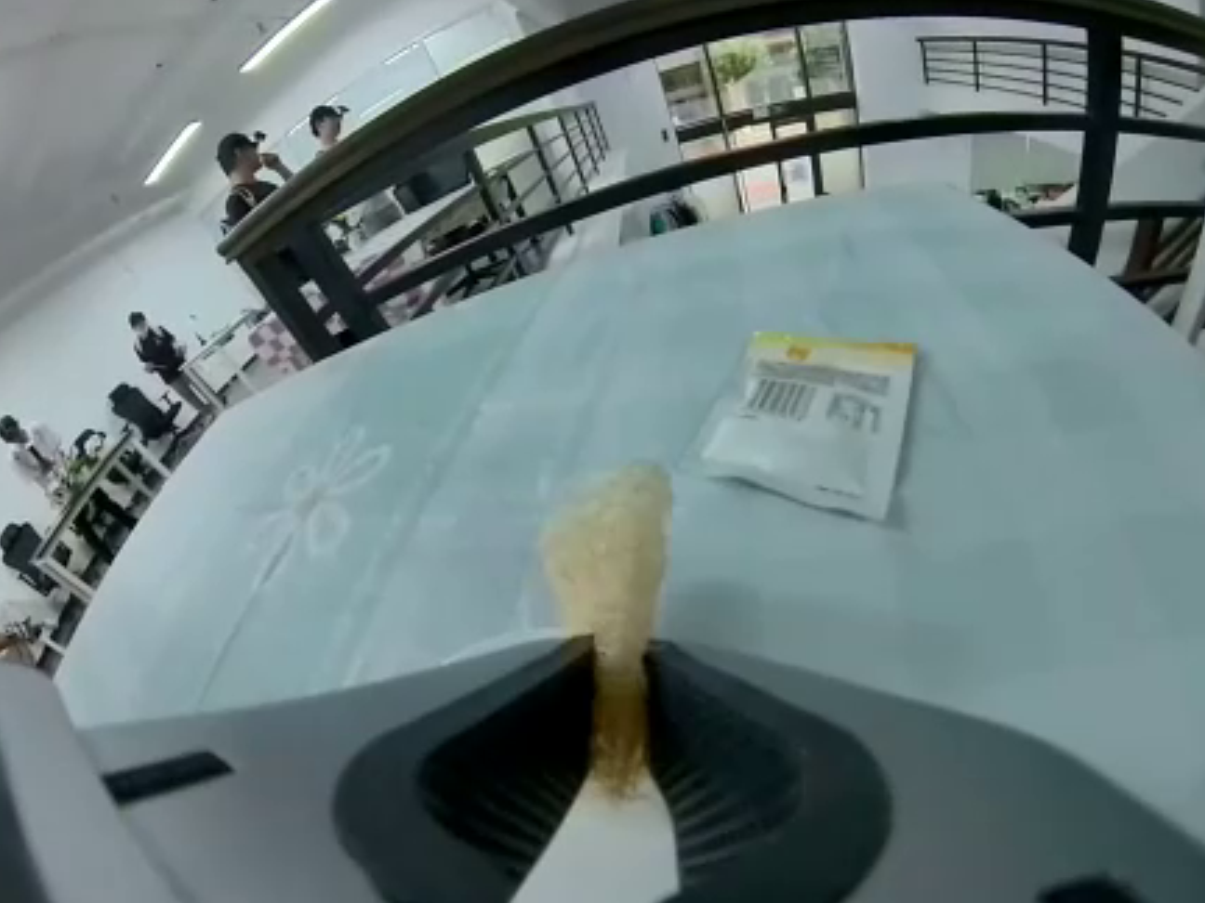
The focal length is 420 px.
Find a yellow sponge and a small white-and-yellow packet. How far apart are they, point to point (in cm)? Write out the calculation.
Yellow sponge: at (609, 550), depth ≈ 10.3 cm
Small white-and-yellow packet: at (810, 419), depth ≈ 18.8 cm
Gap in the image plane ≈ 9.7 cm
Depth gap = 18.8 − 10.3 = 8.5 cm
Distance = √(gap in the image plane² + depth gap²) = √(9.7² + 8.5²) = 12.9 cm
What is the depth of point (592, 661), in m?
0.097
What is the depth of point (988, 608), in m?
0.110
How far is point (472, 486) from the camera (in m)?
0.241
